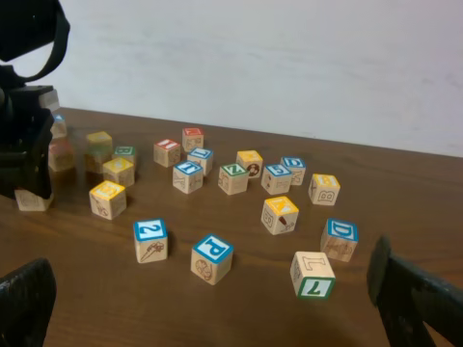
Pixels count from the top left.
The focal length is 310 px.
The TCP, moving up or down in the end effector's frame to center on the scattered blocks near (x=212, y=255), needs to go 4.7 inches down.
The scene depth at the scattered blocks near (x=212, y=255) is 11.3 inches.
